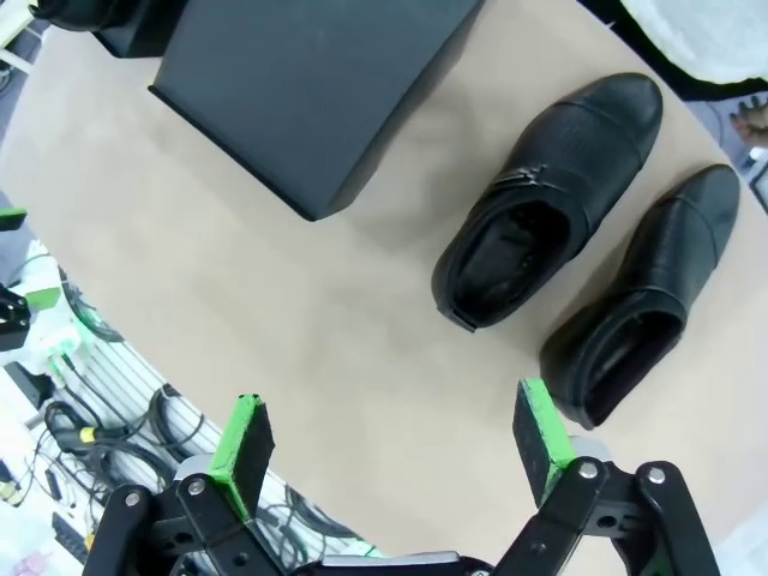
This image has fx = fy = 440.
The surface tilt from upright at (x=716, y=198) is 79°.
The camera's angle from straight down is 17°.
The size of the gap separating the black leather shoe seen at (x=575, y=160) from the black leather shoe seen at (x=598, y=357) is 4.0cm.
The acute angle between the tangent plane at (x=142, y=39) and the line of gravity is 5°.
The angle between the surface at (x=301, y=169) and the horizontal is 14°.
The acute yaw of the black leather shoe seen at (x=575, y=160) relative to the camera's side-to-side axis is 45°.
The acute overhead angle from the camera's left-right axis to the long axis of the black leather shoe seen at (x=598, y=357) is 48°.
